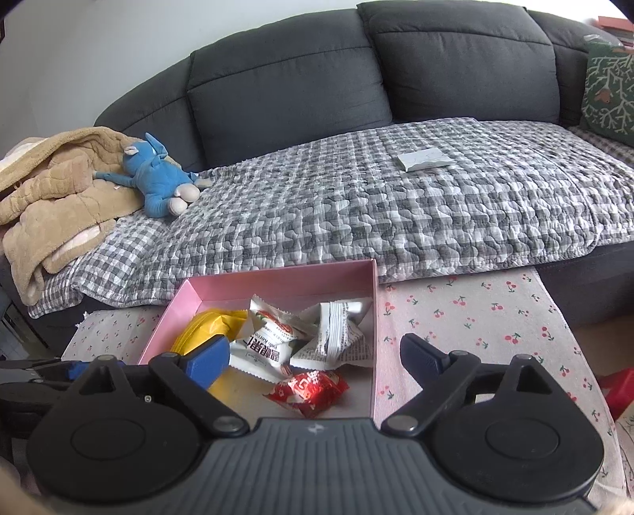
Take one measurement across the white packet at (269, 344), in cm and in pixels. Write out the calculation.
Real span ≈ 7.0 cm
Edge pixels: (255, 376), (285, 311)
Span in pixels = sqrt((285 - 255)^2 + (376 - 311)^2) = 72 px
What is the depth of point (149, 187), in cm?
65.5
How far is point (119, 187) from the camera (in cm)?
72.6
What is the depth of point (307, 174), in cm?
54.7
